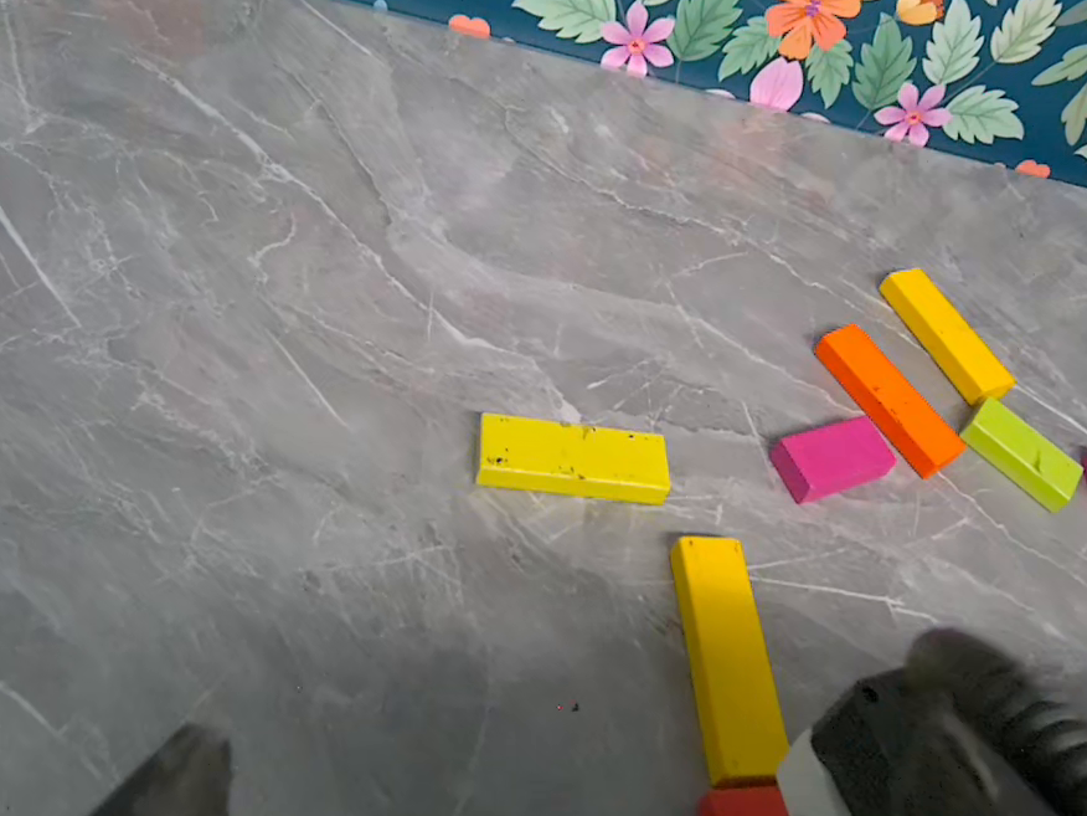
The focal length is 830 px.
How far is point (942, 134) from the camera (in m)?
0.711
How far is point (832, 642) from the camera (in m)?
0.370
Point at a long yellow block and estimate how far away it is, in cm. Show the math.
Position in the image: (530, 452)
Edge pixels: (480, 449), (667, 472)
Size in pixels = √((667 − 480)² + (472 − 449)²) = 188 px
Physical size ≈ 8.7 cm
Distance = focal length × physical size / size in pixels = 830 × 8.7 / 188 = 38.4 cm
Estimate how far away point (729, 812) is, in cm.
29.9
